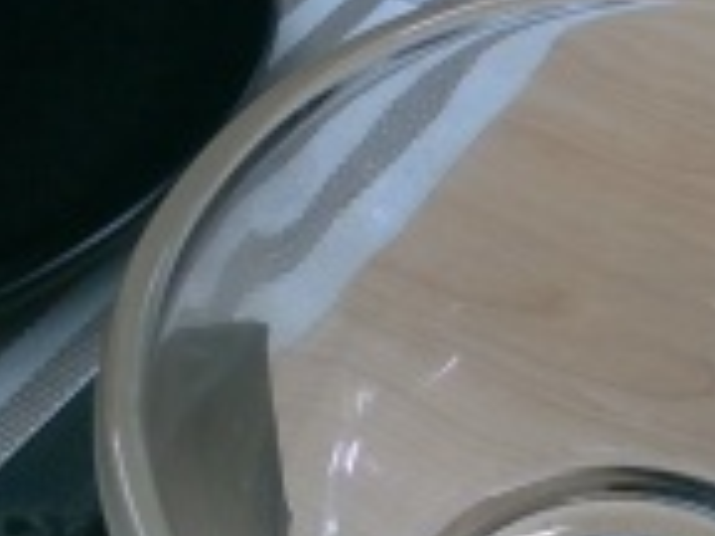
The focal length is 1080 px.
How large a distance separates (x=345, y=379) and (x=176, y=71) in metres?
0.23

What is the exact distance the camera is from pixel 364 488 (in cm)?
10.7

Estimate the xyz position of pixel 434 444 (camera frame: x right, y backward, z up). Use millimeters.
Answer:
(8, -111, -18)

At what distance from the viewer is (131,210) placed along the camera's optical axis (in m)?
0.25

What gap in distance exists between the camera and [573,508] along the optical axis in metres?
0.12

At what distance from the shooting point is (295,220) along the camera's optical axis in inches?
3.67

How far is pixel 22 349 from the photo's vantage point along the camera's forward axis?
271mm

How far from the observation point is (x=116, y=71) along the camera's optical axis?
32.4 centimetres

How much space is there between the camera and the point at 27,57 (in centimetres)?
33.6

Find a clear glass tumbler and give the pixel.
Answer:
(697, 473)

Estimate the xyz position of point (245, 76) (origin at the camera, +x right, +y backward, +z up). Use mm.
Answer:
(-26, -282, 48)

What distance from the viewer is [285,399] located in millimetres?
96
